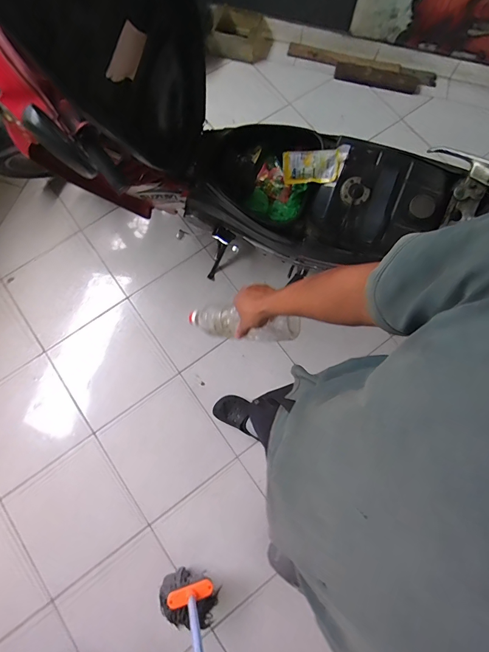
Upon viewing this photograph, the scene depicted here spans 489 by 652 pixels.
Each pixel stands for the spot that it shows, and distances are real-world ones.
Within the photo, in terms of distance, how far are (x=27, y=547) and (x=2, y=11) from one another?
1641 mm

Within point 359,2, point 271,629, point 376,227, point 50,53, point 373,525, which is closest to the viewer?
point 373,525

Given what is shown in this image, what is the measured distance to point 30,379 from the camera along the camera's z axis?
1518 mm

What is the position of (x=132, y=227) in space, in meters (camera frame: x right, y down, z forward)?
(-0.675, -0.591, 2.134)

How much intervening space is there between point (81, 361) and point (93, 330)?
14.9 cm

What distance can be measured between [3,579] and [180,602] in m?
0.767

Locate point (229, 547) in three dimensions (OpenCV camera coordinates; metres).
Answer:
(-0.058, 0.866, 1.390)

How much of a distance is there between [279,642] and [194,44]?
1.879m

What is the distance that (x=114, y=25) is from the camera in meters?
0.605

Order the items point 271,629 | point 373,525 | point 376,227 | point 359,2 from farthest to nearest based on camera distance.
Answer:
point 359,2
point 271,629
point 376,227
point 373,525

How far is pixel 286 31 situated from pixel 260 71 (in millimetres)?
244

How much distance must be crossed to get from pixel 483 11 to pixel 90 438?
2704 millimetres

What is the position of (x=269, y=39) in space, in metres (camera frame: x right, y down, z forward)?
(0.139, -1.621, 2.004)

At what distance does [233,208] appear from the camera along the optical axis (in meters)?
1.044

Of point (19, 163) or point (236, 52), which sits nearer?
point (19, 163)

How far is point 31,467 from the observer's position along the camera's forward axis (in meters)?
1.427

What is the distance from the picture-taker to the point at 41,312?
158.4 centimetres

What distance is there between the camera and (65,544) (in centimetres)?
136.9

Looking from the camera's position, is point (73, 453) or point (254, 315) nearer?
point (254, 315)

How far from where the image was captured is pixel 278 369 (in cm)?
152.2

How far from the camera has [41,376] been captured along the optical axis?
1526 millimetres

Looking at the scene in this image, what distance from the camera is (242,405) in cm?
146.5

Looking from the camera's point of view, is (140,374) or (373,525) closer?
(373,525)
